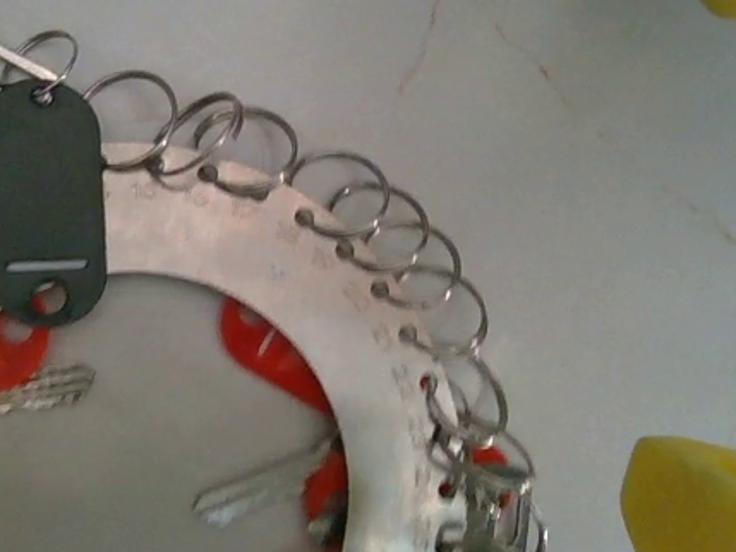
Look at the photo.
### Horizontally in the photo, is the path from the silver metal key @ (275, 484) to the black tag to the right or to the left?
left

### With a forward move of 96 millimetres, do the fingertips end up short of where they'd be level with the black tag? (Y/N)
N

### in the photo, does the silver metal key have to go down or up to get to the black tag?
up

